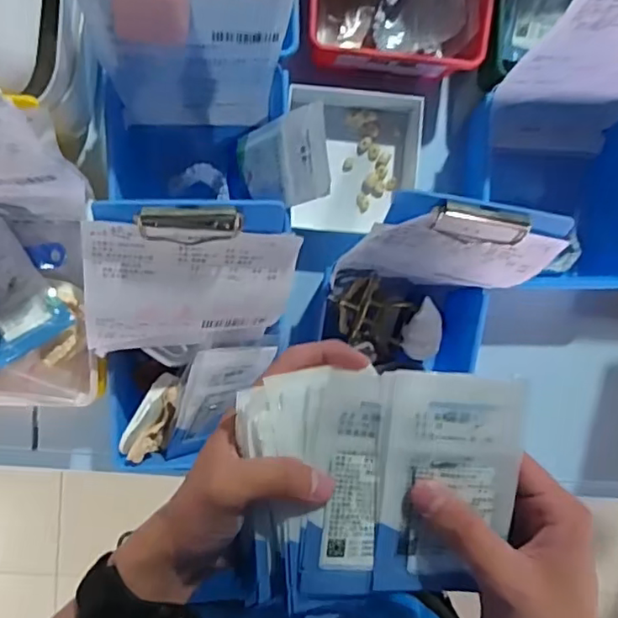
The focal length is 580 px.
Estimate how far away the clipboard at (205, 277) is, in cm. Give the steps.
Edge pixels: (83, 277), (294, 277)
Physical span ≈ 15.4 cm
Span in the image = 294 − 83 = 211 px
Depth = focal length × physical span ÷ span in the image = 580 × 15.4 ÷ 211 = 42.3 cm
